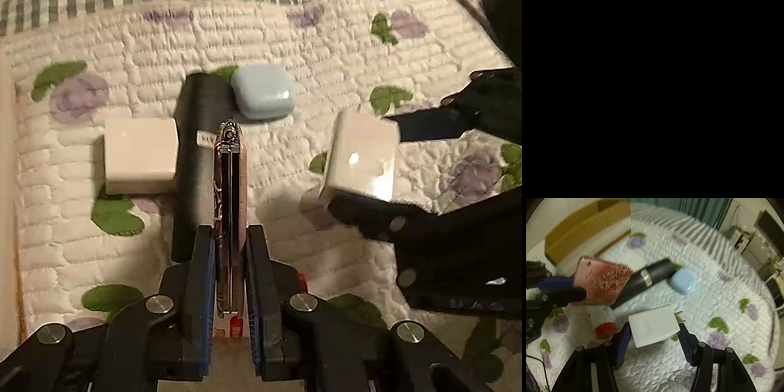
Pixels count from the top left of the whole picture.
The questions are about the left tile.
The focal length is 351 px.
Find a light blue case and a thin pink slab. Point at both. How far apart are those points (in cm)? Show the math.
Light blue case: pixel (261, 94), depth ≈ 26.7 cm
Thin pink slab: pixel (229, 214), depth ≈ 10.2 cm
Difference in the image plane ≈ 6.6 cm
Depth difference = 26.7 - 10.2 = 16.5 cm
Distance = √(difference in the image plane² + depth difference²) = √(6.6² + 16.5²) = 17.8 cm
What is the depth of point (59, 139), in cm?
23.5
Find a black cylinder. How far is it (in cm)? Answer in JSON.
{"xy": [198, 156], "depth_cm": 22.5}
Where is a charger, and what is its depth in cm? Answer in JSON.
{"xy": [360, 162], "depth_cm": 15.9}
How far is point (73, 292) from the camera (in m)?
0.181
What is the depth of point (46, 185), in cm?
21.7
